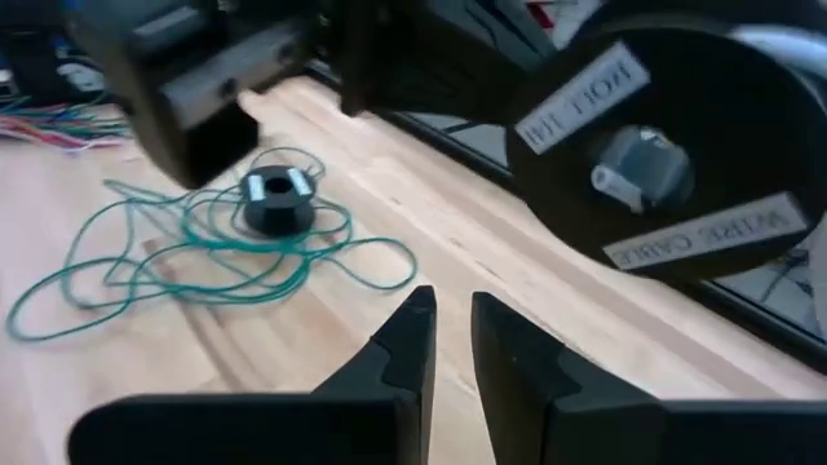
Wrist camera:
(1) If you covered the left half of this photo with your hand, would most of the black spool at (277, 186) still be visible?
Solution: no
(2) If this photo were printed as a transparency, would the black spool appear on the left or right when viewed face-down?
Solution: right
